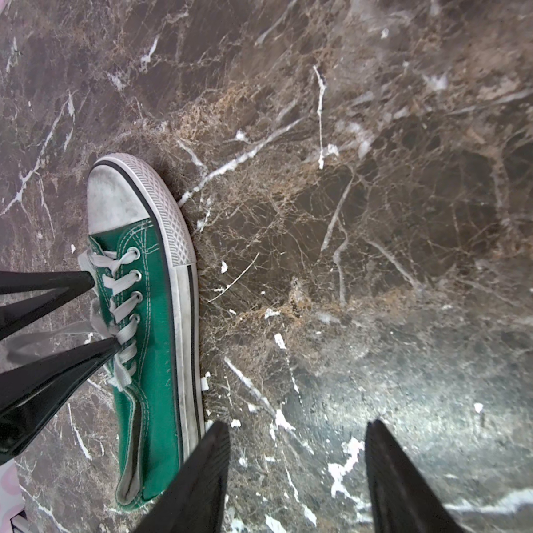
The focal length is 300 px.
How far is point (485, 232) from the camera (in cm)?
14.4
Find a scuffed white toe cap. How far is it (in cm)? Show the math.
Location: (115, 208)
Edge pixels: (103, 165), (119, 227)
Span in pixels = sqrt((119 - 103)^2 + (227 - 165)^2) = 64 px
Actual span: about 4.6 cm
Depth = focal length * actual span / span in pixels = 300 * 4.6 / 64 = 21.6 cm
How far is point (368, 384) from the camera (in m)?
0.183
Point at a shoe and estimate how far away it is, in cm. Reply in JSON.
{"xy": [139, 260], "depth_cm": 22.8}
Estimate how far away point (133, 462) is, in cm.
23.8
